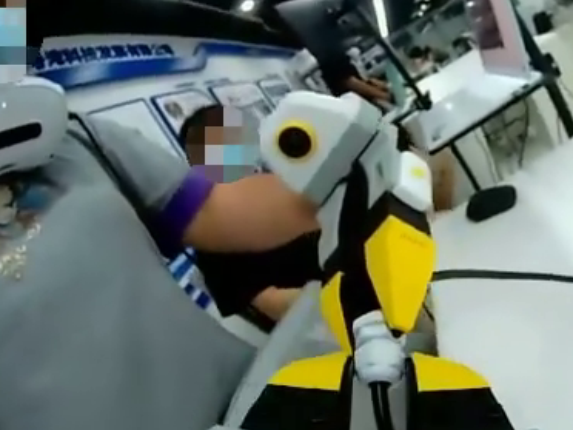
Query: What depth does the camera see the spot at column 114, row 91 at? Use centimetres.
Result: 170.5cm
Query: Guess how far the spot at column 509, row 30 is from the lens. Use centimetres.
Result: 43.3cm
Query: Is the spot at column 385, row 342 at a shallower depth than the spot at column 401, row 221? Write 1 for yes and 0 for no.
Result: 1
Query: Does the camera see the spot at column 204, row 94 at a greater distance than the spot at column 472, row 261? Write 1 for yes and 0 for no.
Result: 1
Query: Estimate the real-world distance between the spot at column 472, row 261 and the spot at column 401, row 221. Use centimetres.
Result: 36.8cm
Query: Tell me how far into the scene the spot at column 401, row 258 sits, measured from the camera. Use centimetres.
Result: 13.0cm
